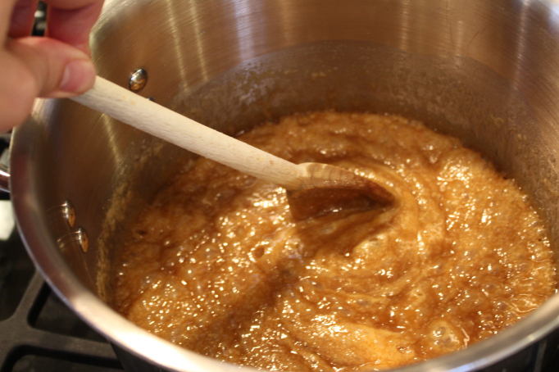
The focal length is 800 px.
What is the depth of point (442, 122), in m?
0.570
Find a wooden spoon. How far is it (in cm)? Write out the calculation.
Position in the image: (241, 155)
Endpoints: (71, 98), (386, 204)
Size in pixels = √((386 − 71)² + (204 − 98)²) = 332 px
Physical size ≈ 18.5 cm
Distance = focal length × physical size / size in pixels = 800 × 18.5 / 332 = 44.6 cm
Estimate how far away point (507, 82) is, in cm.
50.2
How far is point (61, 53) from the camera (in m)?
0.327
